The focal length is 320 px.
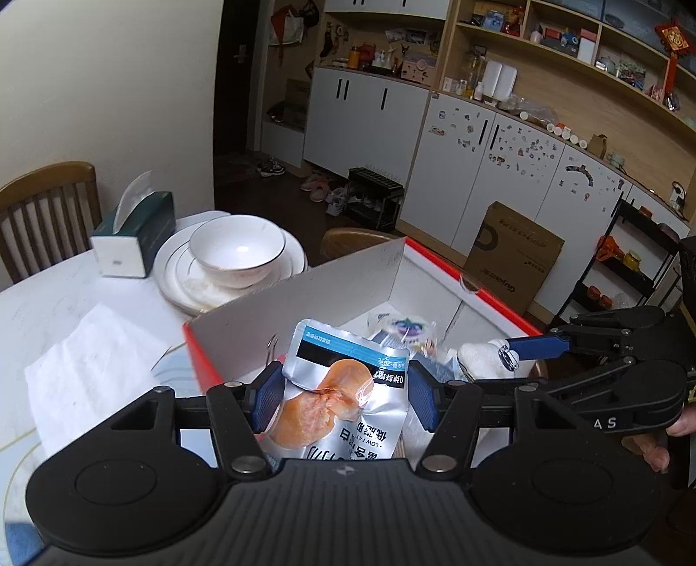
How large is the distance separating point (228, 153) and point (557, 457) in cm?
330.6

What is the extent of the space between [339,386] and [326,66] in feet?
8.33

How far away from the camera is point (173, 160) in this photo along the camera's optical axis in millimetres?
1059

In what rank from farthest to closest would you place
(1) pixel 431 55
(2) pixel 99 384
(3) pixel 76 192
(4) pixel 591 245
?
(1) pixel 431 55 → (4) pixel 591 245 → (3) pixel 76 192 → (2) pixel 99 384

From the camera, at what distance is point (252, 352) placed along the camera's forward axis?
1.059 feet

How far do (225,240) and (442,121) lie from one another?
1714mm

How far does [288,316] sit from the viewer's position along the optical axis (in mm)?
331

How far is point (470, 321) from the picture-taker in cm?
36.4

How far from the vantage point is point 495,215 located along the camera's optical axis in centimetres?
155.0

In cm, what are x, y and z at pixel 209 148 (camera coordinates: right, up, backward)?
(-54.7, 57.1, -114.9)

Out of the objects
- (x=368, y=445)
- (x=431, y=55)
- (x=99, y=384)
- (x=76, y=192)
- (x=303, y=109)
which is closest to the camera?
(x=368, y=445)

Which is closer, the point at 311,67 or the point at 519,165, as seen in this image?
the point at 519,165

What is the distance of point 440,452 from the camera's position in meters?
0.06

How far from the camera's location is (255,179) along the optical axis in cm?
256.2

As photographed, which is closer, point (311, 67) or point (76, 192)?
point (76, 192)

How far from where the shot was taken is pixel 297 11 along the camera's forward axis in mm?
2069

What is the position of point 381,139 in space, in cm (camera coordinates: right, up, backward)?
(24.4, 99.3, -198.3)

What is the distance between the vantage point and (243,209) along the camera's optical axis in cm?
215.7

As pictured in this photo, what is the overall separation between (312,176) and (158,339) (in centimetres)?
239.9

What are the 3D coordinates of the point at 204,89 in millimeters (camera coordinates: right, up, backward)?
(-524, 751, -968)

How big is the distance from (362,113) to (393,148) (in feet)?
1.14

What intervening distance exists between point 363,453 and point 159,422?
96mm

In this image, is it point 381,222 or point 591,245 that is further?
point 381,222
